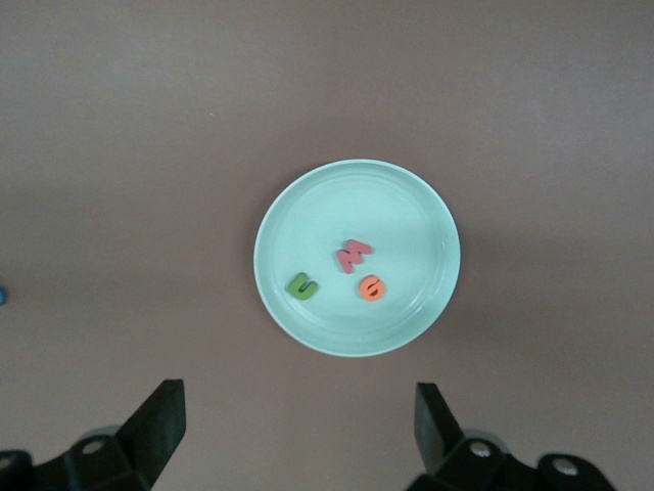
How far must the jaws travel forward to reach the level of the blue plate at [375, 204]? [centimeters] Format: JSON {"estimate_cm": 23.1}
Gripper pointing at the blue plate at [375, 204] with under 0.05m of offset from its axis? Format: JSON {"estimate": false}
